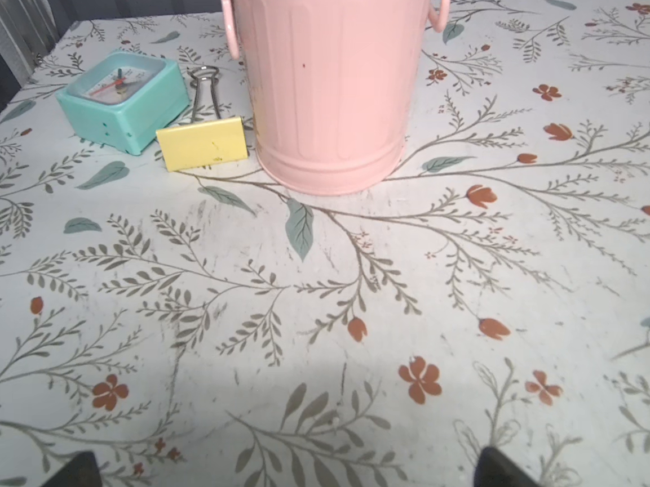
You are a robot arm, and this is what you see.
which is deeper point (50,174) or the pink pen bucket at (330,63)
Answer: Probably point (50,174).
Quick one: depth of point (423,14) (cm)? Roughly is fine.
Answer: Point (423,14) sits about 17 cm away.
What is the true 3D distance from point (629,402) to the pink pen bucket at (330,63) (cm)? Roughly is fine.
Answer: Looks like 17 cm.
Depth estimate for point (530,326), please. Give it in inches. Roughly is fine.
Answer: Estimated at 7 in.
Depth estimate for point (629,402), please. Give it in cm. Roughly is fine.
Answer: Approximately 15 cm.
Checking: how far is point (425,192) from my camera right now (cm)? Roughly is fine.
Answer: The depth is 22 cm.
